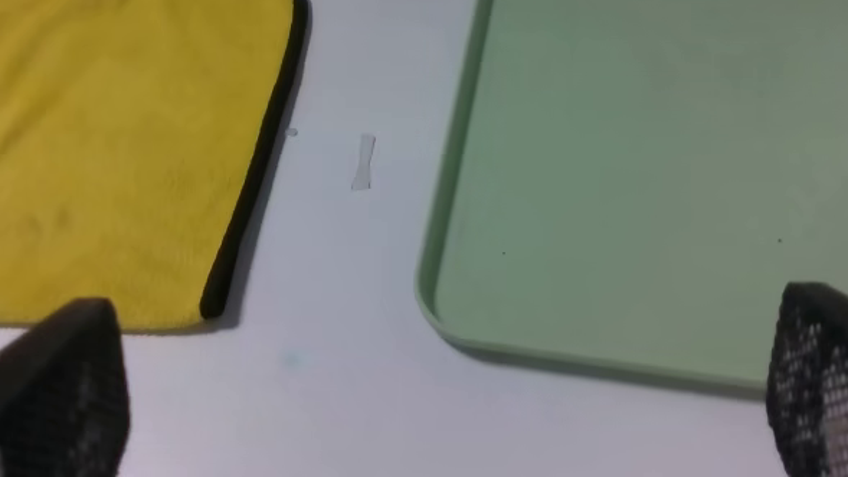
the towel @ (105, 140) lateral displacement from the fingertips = left: 18 cm
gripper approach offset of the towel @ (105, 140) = 38 cm
